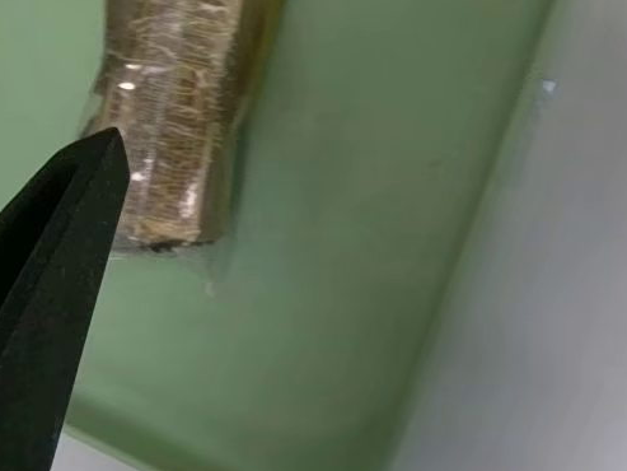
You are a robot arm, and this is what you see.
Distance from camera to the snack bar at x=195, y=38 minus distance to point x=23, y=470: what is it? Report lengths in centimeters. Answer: 12
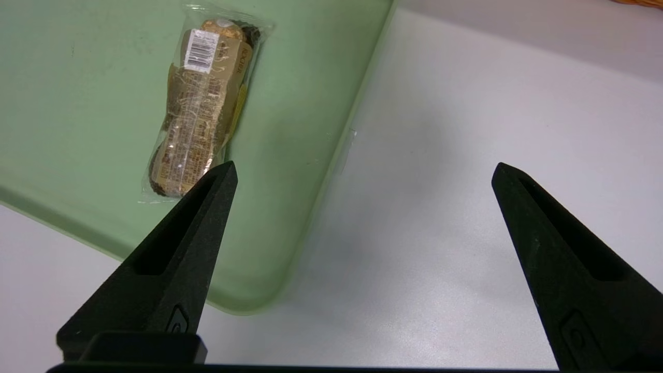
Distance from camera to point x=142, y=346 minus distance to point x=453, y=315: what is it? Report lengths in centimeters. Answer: -15
